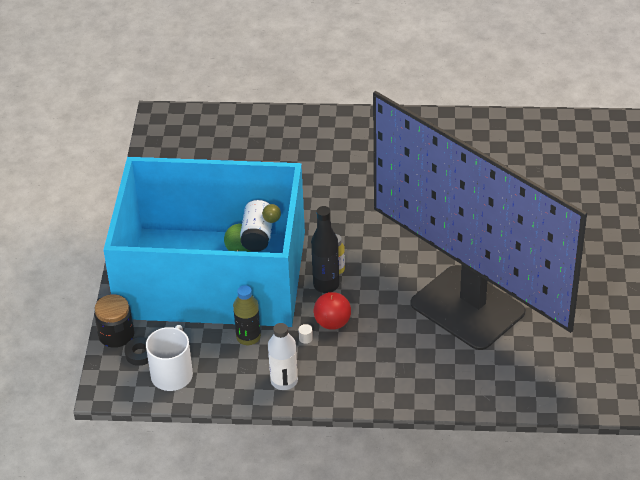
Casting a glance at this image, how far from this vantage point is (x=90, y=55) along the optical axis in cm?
539.5

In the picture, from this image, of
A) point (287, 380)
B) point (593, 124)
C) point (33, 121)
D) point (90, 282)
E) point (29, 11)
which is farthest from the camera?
point (29, 11)

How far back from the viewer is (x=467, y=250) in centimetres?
353.6

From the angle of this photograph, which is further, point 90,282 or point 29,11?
point 29,11

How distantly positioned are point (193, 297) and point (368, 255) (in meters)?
0.445

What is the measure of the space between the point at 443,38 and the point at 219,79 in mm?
757

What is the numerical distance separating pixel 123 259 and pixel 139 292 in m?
0.105

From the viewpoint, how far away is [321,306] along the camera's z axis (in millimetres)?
3588

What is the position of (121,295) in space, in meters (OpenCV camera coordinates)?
(-0.439, 0.123, 3.617)

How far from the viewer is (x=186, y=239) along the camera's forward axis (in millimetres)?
3843

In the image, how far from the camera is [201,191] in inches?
148.39

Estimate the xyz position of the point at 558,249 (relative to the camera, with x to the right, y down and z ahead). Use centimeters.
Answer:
(48.3, 1.9, 330.5)

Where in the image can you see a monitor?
(476, 228)

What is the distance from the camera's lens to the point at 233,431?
426.2cm

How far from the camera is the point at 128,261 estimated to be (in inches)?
139.27

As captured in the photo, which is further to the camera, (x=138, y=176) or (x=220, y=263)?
(x=138, y=176)

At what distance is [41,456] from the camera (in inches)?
166.24

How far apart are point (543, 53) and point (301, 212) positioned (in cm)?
184.7
